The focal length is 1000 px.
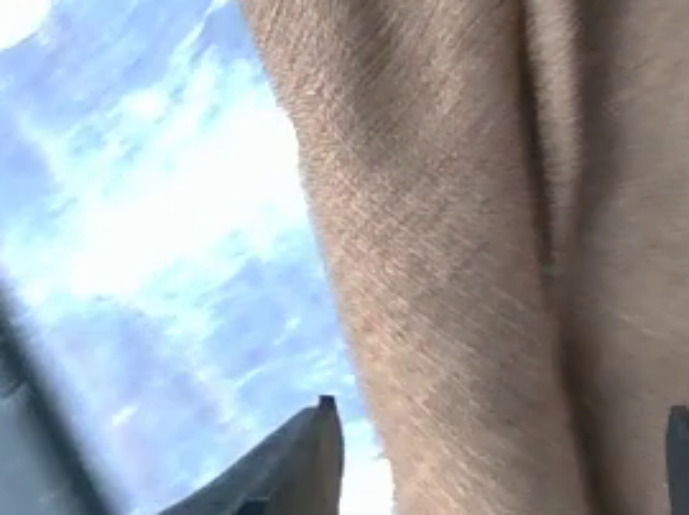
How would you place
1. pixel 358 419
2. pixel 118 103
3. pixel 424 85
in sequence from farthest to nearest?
pixel 118 103, pixel 358 419, pixel 424 85

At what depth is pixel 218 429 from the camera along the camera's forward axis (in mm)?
259

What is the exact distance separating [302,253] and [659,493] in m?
0.09

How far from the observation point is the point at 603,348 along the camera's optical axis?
7.19 inches

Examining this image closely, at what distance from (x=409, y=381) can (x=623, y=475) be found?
0.05 metres

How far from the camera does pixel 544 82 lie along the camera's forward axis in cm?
17.1

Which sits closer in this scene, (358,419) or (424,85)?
(424,85)

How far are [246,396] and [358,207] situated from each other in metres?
0.09

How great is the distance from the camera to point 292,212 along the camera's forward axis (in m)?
0.22

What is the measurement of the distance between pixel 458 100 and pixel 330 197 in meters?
0.03

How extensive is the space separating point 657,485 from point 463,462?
4.0 cm

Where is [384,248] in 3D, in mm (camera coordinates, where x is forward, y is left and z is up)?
(176, -7, 2)

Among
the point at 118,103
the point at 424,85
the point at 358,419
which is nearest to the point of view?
the point at 424,85

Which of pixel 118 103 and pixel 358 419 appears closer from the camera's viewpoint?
pixel 358 419

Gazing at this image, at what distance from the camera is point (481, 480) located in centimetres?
17.6

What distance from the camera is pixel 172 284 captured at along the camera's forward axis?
0.835 feet

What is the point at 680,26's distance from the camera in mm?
158

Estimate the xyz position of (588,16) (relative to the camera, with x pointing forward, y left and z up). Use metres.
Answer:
(0.168, -0.042, 0.041)

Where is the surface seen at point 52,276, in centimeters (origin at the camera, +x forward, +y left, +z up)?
(28.4, 7.7, -0.5)

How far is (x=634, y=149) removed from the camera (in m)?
0.17

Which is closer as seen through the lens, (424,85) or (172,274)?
(424,85)

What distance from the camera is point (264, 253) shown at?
231 mm
